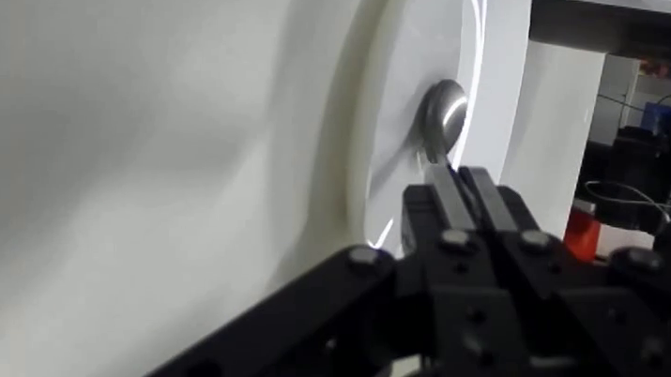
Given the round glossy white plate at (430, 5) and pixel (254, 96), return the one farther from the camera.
the round glossy white plate at (430, 5)
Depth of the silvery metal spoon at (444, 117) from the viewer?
around 243mm
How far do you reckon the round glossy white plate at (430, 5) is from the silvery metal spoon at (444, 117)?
around 44mm
